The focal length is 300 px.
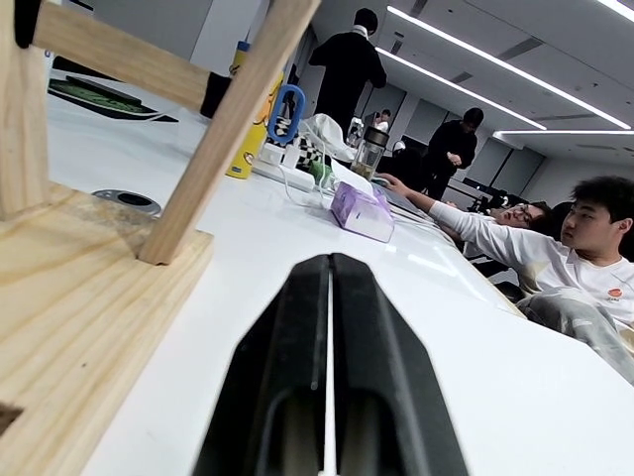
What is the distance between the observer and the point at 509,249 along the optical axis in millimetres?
1210

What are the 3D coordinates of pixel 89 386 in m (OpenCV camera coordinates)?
(-0.084, 0.049, 0.108)

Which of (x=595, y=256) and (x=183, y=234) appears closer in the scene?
(x=183, y=234)

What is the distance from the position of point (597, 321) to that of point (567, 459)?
500mm

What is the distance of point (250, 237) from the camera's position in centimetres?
33.6

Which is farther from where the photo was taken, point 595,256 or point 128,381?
point 595,256

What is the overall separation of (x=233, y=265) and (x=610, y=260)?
120.0cm

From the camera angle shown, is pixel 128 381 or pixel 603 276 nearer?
pixel 128 381

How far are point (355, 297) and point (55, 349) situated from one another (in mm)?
120

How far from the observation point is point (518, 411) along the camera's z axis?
9.38 inches

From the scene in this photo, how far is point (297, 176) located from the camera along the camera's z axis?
0.670m

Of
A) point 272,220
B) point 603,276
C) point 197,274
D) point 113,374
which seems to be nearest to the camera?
point 113,374

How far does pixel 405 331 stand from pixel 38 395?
121 millimetres

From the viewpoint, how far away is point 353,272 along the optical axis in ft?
0.280

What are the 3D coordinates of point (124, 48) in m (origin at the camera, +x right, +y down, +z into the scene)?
(-0.110, -0.113, 0.166)

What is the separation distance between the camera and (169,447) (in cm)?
12.1

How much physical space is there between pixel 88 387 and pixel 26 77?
6.79 inches

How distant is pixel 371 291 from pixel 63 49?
0.698 feet

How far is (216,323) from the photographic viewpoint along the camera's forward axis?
19.4 centimetres

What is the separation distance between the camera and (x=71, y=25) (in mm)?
159

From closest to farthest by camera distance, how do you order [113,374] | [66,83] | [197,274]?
[113,374] < [197,274] < [66,83]

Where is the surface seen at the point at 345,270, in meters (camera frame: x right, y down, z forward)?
(0.006, 0.005, 0.086)

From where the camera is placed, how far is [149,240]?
183 millimetres
